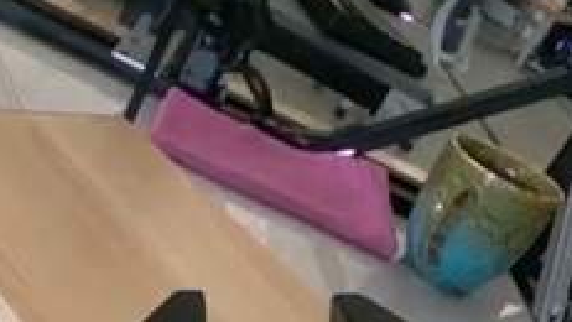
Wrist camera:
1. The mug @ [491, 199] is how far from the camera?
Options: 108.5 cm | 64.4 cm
64.4 cm
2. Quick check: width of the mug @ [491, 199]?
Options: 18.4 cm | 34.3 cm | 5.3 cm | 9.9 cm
9.9 cm
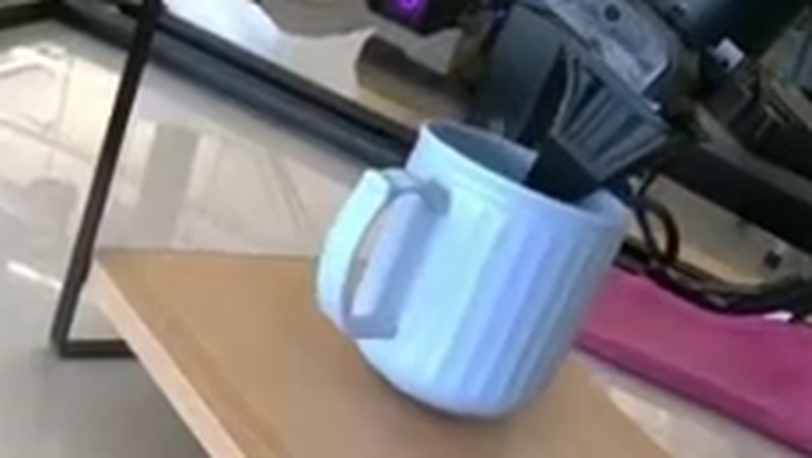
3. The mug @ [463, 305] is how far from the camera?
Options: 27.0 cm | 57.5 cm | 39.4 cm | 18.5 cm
39.4 cm
